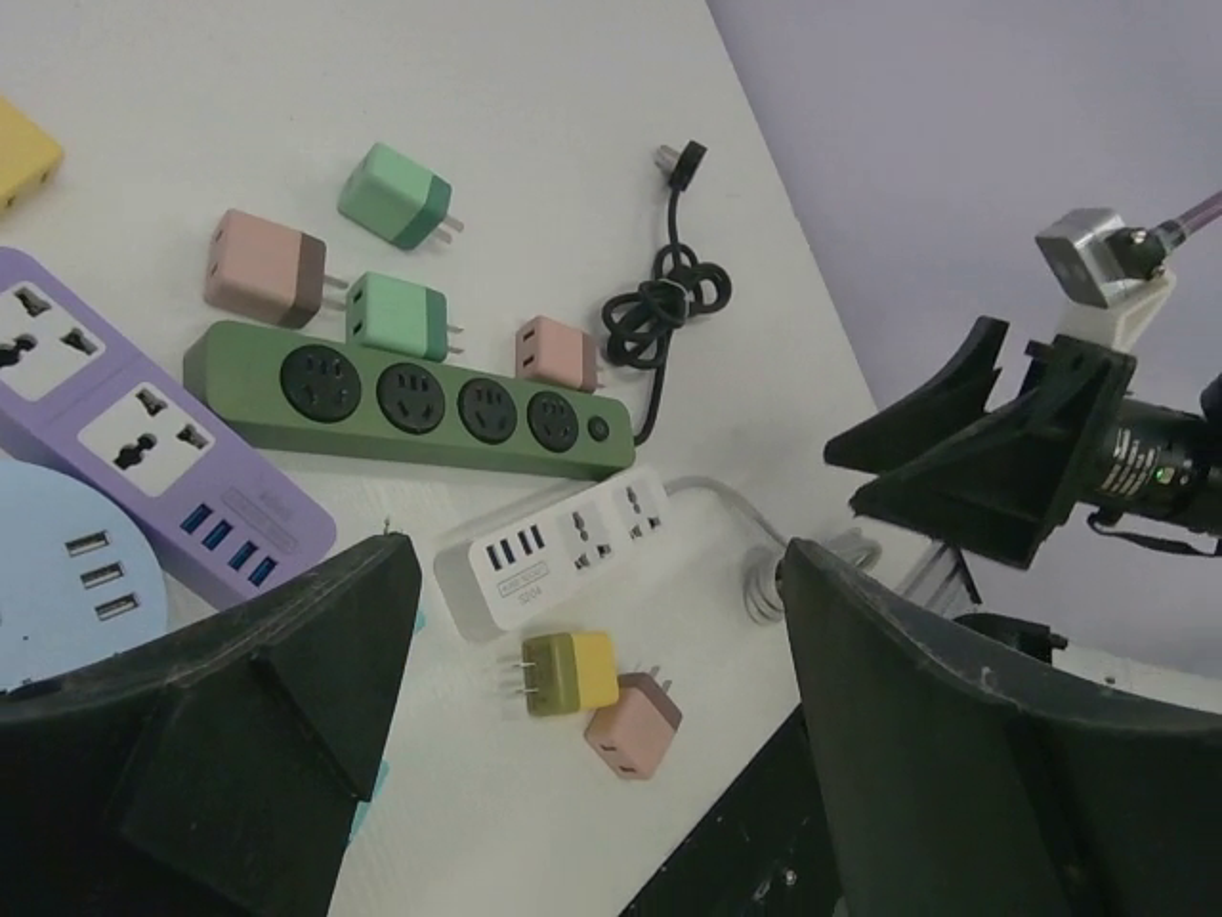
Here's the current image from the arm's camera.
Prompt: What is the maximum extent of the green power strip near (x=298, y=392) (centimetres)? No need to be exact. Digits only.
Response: 25

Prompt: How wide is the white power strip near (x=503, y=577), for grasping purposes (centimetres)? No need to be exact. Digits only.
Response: 5

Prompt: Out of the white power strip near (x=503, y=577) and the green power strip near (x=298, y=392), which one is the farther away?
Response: white power strip

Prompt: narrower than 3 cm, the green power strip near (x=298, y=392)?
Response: Nope

